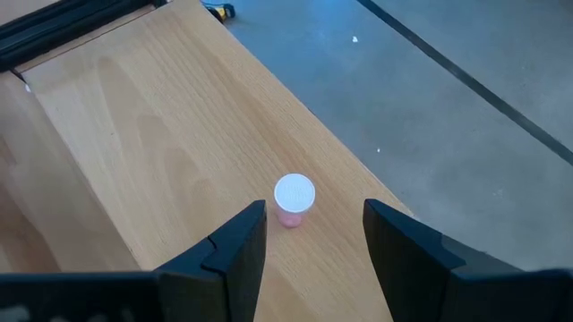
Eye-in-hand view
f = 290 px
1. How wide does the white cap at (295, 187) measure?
about 1.0 in
